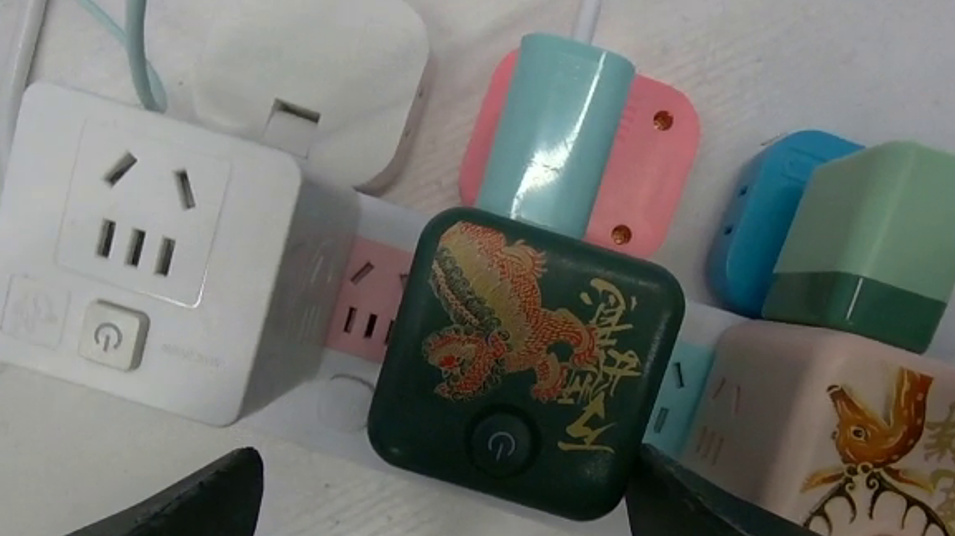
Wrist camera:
<question>Counting everything to the gripper's right as seen by the camera, is the long white power strip one of the things counted?
A. yes B. no</question>
<answer>B</answer>
<question>If the long white power strip were moved to exactly where the white cube adapter at x=138, y=252 is, would it look smaller in the photo?
A. no B. yes</question>
<answer>A</answer>
<question>After a left-right flip of the picture, where would the long white power strip sit relative to the light teal charger: left or right?
A. left B. right</question>
<answer>B</answer>
<question>A person faces the camera. To push the pink adapter at x=654, y=128 toward the white cube adapter at x=138, y=252, which way should they slide it, their left or right?
A. right B. left</question>
<answer>A</answer>
<question>Which side of centre would the pink adapter at x=654, y=128 appear on in a copy of this photo wrongly mirrored left-to-right twice, right or left?
A. left B. right</question>
<answer>B</answer>
<question>Which of the white cube adapter at x=138, y=252 or the light teal charger could be slid right, as the camera sees it, without getting any closer to the other?
A. the light teal charger B. the white cube adapter</question>
<answer>A</answer>
